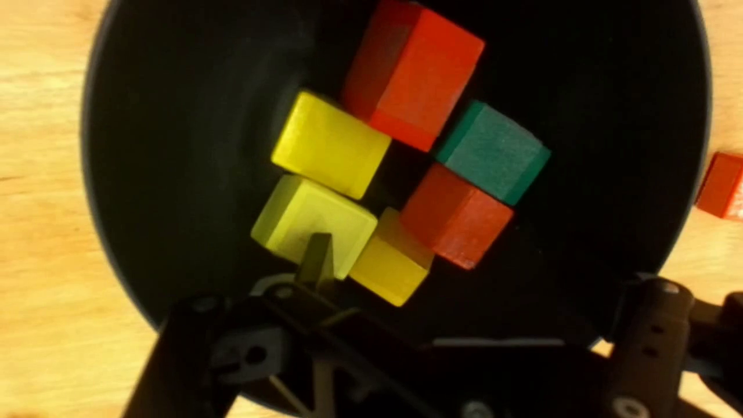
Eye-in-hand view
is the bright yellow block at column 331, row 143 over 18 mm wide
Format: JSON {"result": true}
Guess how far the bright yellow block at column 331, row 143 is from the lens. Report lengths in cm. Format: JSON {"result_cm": 15.1}
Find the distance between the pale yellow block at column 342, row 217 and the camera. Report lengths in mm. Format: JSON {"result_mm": 153}
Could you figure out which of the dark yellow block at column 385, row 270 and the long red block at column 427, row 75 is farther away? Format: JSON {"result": "dark yellow block"}
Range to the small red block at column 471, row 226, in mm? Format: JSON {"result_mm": 153}
